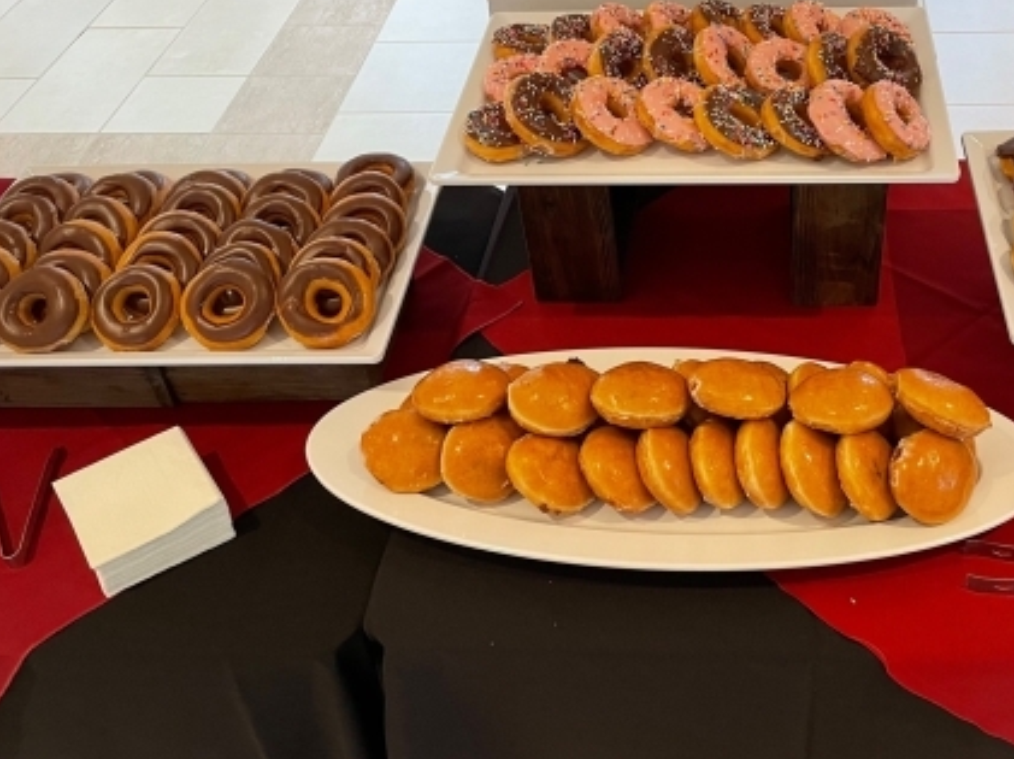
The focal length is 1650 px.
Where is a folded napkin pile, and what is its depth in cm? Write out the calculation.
Position in the image: (145, 509)
Edges: (75, 533), (217, 487)
Apparent size = √((217 − 75)² + (533 − 487)²) = 149 px
Real size ≈ 12.3 cm
Depth = focal length × real size ÷ apparent size = 1650 × 12.3 ÷ 149 = 136.2 cm
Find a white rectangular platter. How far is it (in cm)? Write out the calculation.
Position in the image: (702, 162)
Edges: (441, 148), (952, 138)
Apparent size = √((952 − 441)² + (148 − 138)²) = 511 px
Real size ≈ 45.9 cm
Depth = focal length × real size ÷ apparent size = 1650 × 45.9 ÷ 511 = 148.2 cm
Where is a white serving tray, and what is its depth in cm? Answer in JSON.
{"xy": [668, 531], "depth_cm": 133.7}
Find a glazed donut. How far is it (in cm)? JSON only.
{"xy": [42, 312], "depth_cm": 145.1}
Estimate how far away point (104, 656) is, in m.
1.323
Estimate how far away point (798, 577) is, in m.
1.342
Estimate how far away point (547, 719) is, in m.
1.361
